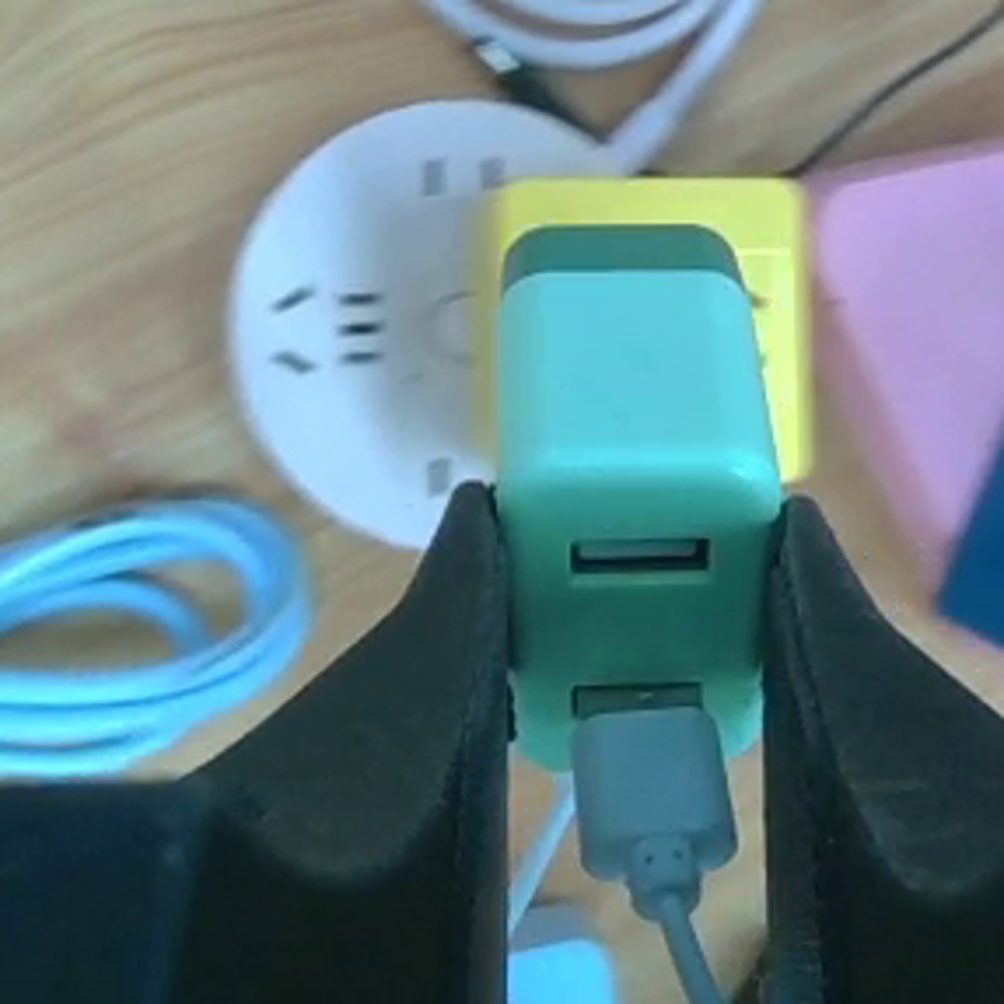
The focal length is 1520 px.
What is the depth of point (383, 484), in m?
0.332
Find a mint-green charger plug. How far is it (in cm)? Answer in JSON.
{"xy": [641, 414], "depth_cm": 14.0}
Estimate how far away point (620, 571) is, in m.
0.136
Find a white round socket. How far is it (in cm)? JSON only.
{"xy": [348, 327], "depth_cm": 33.0}
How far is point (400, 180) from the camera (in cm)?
33.1
